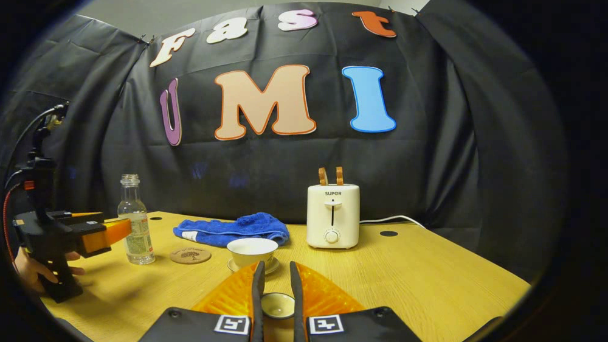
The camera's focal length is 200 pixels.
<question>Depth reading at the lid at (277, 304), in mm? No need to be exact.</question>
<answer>Maybe 103 mm.</answer>
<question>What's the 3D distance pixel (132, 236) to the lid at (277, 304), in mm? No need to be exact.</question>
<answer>The distance is about 333 mm.</answer>
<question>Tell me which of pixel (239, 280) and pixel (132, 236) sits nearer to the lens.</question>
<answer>Pixel (239, 280), I think.</answer>
